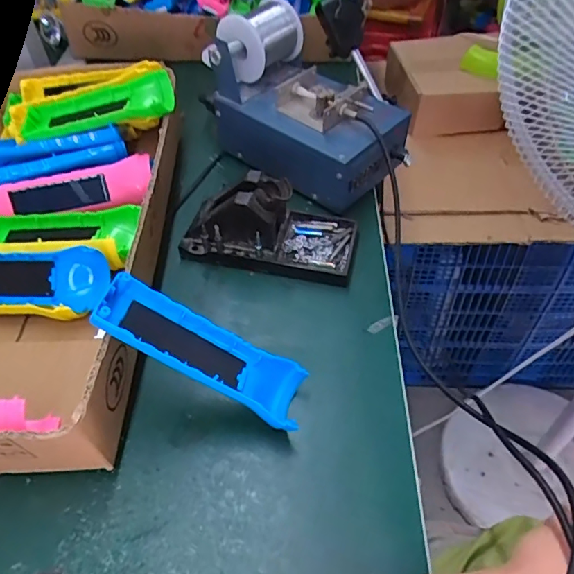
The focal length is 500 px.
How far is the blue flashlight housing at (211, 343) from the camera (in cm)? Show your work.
Edge pixels: (93, 310), (297, 426)
Physical size ≈ 16.4 cm
Apparent size = sqrt((297 - 93)^2 + (426 - 310)^2) = 235 px
Distance = focal length * physical size / apparent size = 500 * 16.4 / 235 = 34.9 cm
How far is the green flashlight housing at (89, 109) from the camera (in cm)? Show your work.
Edge pixels: (23, 122), (174, 90)
Physical size ≈ 15.3 cm
Apparent size = sqrt((174 - 23)^2 + (122 - 90)^2) = 154 px
Distance = focal length * physical size / apparent size = 500 * 15.3 / 154 = 49.7 cm
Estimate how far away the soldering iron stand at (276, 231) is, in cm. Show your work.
Edge pixels: (196, 215), (357, 243)
Physical size ≈ 15.0 cm
Apparent size = sqrt((357 - 196)^2 + (243 - 215)^2) = 163 px
Distance = focal length * physical size / apparent size = 500 * 15.0 / 163 = 46.0 cm
